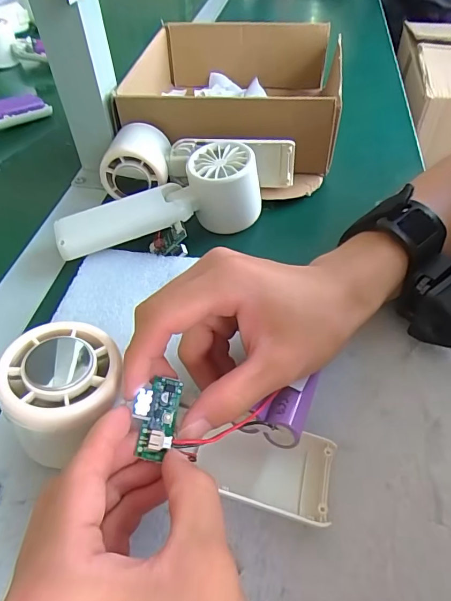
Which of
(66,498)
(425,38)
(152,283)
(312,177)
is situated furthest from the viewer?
(425,38)

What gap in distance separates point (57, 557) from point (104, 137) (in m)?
0.36

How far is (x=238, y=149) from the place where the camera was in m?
0.32

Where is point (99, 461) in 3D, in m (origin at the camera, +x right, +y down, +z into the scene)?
(-0.046, 0.059, 0.151)

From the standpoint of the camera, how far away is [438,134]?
0.72 m

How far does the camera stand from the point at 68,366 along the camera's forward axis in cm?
19.4

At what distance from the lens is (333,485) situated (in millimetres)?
206

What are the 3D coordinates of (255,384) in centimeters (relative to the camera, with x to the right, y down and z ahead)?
(1.4, 3.8, 18.6)

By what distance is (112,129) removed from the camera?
1.258ft

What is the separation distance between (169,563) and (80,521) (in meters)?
0.03

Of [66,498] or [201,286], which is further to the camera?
[201,286]

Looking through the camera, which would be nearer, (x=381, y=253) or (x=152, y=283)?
(x=381, y=253)

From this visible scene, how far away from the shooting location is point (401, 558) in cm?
18.5

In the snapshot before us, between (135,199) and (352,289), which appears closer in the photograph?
(352,289)

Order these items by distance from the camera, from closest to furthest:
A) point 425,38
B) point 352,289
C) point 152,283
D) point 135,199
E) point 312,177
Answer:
point 352,289 < point 152,283 < point 135,199 < point 312,177 < point 425,38

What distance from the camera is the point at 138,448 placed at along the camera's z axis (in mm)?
180

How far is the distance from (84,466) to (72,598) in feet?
0.14

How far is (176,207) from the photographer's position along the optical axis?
0.32 m

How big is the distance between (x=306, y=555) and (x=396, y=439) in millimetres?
76

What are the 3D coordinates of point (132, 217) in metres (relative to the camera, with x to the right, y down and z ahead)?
(-0.073, -0.065, 0.322)

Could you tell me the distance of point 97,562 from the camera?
0.389ft

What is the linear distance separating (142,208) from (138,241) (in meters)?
0.03

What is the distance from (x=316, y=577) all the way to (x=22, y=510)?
14.3cm
